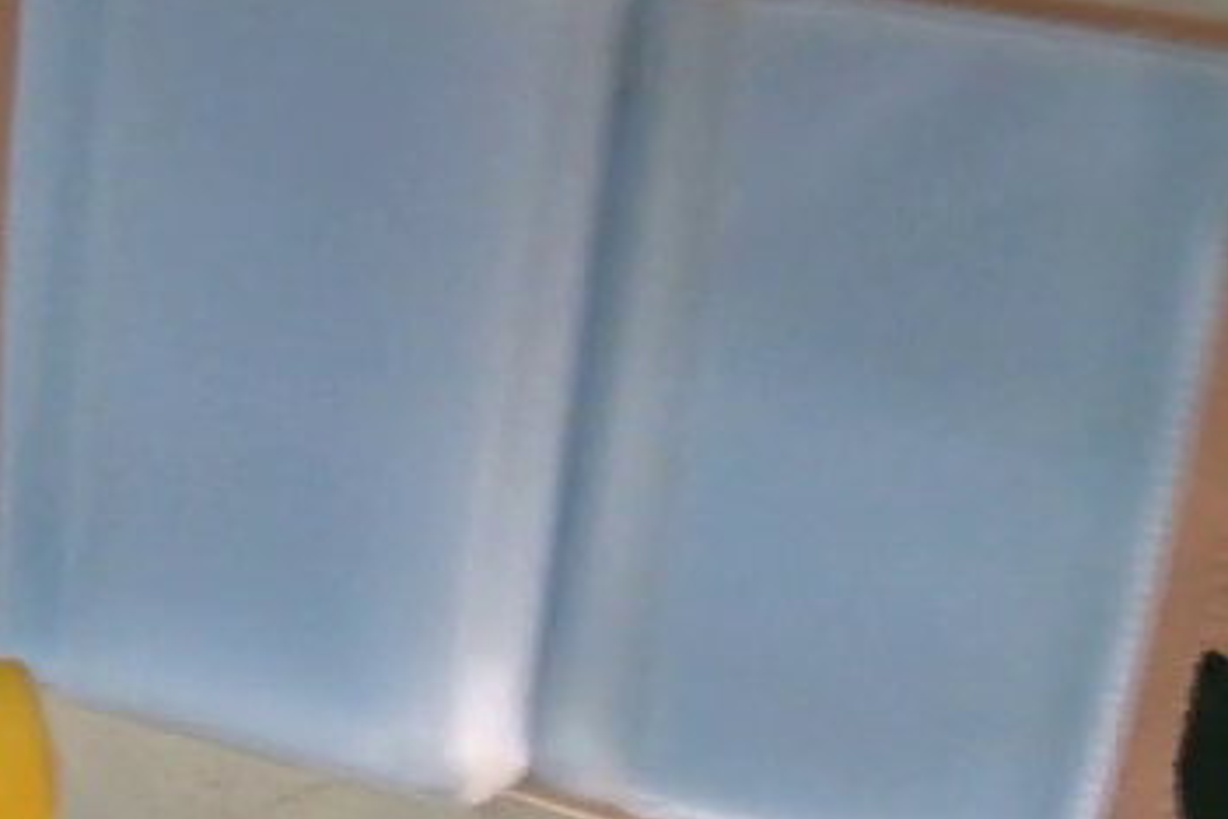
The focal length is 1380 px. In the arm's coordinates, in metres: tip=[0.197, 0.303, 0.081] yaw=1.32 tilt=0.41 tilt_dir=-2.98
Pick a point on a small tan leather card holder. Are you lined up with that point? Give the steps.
Small tan leather card holder: pixel (614, 383)
Spot straight below the gripper: (705, 488)
Error right in the picture: about -0.009 m
Error up in the picture: about 0.012 m
Picture right, in the arm's axes = (cos(yaw), sin(yaw)) = (cos(1.32), sin(1.32)) = (0.248, 0.969)
Picture up, in the arm's axes = (-sin(yaw), cos(yaw)) = (-0.969, 0.248)
Move = error right * picture right + error up * picture up = -0.009 * (0.248, 0.969) + 0.012 * (-0.969, 0.248) = (-0.014, -0.006) m
Target = tip + move = (0.197, 0.303) + (-0.014, -0.006) = (0.183, 0.297) m
Length of the move = sqrt((-0.014)^2 + (-0.006)^2) = 0.015 m
Lined up (within 0.02 m)? 0.015 < 0.02, so yes
